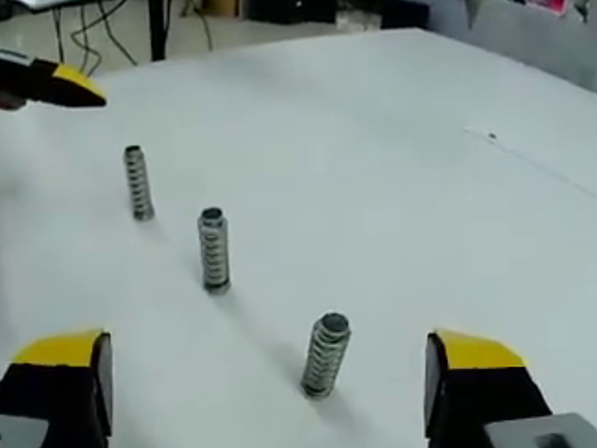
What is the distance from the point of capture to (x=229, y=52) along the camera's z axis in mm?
682

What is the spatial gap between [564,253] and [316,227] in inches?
8.60

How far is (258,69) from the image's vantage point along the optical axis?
0.60 metres

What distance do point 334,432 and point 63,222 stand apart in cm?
24.4

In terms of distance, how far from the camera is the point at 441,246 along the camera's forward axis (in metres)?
0.28

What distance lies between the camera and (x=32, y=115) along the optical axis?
0.42 m

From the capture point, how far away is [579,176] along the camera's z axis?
15.53 inches

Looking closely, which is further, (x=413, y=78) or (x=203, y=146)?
(x=413, y=78)

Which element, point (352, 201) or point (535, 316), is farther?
point (352, 201)

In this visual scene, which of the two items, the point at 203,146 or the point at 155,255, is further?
the point at 203,146

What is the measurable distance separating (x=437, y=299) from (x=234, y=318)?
0.13 m

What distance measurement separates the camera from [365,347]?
0.21 m

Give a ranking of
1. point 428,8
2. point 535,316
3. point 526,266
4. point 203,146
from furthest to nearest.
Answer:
1. point 428,8
2. point 203,146
3. point 526,266
4. point 535,316

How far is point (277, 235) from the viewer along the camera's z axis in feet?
0.92

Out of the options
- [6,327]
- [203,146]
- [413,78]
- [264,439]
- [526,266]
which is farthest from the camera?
[413,78]

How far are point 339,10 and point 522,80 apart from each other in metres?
4.28

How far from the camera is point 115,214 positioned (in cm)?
28.0

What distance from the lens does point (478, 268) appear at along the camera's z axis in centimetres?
26.4

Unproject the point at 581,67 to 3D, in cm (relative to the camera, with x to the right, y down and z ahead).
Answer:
(89.0, -43.1, 89.7)

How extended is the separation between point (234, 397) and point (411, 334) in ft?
0.34

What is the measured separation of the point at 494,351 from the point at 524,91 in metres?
0.76

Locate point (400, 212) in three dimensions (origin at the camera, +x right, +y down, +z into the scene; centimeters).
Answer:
(8.4, -0.8, 31.2)

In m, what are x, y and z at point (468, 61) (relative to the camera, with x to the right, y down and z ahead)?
(0.411, -0.363, 0.800)
